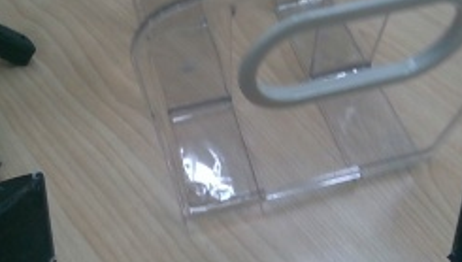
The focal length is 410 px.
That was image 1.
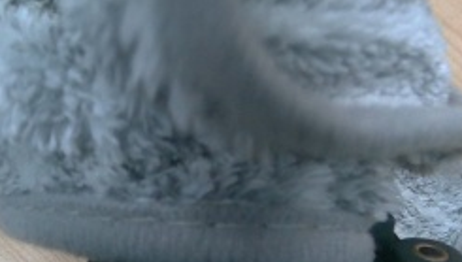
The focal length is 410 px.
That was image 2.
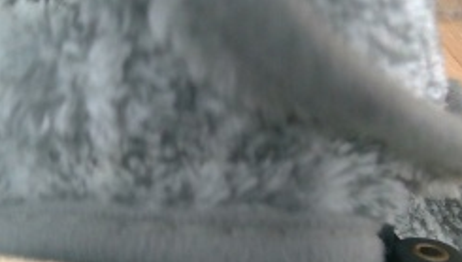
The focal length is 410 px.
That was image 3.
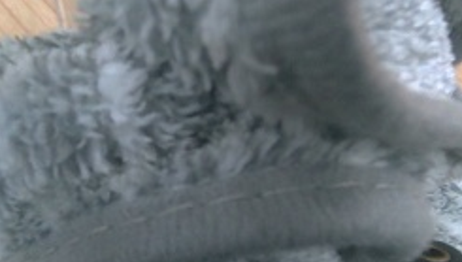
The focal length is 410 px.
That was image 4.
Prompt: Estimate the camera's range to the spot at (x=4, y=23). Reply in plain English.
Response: Depth: 12.2 centimeters.

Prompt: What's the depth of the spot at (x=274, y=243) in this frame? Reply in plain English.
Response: Maybe 6.2 centimeters.

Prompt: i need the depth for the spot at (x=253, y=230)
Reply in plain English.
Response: The depth is 6.3 centimeters.

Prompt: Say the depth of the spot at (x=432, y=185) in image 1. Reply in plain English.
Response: 23.4 centimeters, roughly.

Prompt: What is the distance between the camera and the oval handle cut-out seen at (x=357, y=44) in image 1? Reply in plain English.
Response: Around 29.6 centimeters.

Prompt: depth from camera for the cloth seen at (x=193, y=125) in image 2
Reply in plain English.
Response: I'd say 6.6 centimeters.

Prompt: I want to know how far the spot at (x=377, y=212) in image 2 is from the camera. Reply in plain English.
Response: It's about 7.2 centimeters away.

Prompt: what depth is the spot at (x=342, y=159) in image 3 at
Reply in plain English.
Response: Looks like 6.7 centimeters.

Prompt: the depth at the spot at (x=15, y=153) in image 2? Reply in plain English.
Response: Estimated at 6.9 centimeters.

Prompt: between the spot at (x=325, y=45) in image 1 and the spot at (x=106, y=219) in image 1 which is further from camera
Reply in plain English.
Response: The spot at (x=325, y=45) in image 1.

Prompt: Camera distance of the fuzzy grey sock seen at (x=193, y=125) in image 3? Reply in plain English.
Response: Looks like 6.4 centimeters.

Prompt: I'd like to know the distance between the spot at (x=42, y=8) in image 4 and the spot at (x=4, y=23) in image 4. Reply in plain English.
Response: 1.2 centimeters

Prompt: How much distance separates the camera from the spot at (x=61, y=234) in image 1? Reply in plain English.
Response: I'd say 22.6 centimeters.

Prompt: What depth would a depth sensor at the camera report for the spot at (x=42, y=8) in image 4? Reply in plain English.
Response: Its depth is about 12.4 centimeters.

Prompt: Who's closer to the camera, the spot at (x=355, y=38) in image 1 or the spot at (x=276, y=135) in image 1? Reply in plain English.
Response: The spot at (x=276, y=135) in image 1 is nearer.

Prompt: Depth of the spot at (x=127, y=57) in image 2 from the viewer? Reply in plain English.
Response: Depth: 6.6 centimeters.

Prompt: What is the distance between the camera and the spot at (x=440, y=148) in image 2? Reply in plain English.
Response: It's roughly 8.0 centimeters from the lens.

